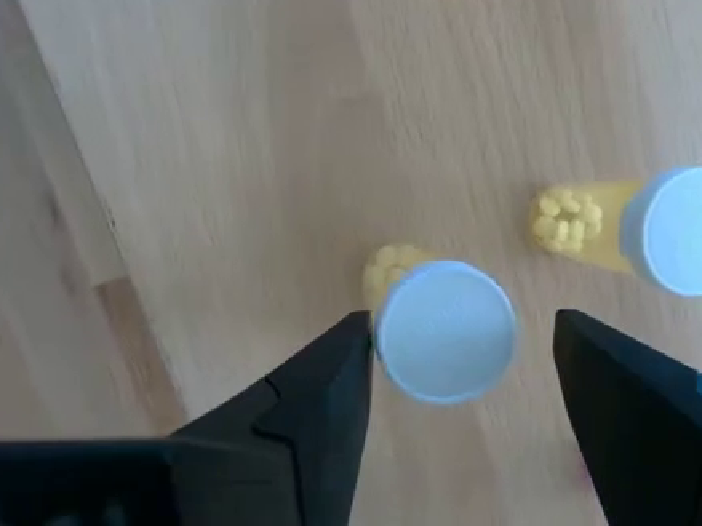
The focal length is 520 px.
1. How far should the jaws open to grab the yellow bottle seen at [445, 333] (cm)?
Probably around 2.6 cm.
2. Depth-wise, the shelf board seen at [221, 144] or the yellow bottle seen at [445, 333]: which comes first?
The yellow bottle, I think.
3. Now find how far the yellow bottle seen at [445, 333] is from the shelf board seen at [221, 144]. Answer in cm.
It comes to 8.8 cm.
